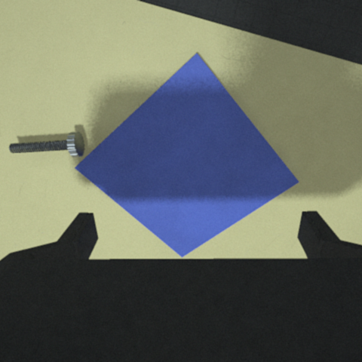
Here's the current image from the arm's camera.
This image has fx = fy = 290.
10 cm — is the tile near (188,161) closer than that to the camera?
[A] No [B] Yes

[A] No

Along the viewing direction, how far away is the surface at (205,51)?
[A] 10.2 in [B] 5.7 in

[B] 5.7 in

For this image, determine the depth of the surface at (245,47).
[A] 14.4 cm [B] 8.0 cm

[A] 14.4 cm

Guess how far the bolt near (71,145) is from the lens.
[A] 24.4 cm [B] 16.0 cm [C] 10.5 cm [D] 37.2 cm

[B] 16.0 cm

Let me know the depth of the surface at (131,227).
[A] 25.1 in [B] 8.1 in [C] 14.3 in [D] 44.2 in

[B] 8.1 in

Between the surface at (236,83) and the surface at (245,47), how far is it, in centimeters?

1.7 cm

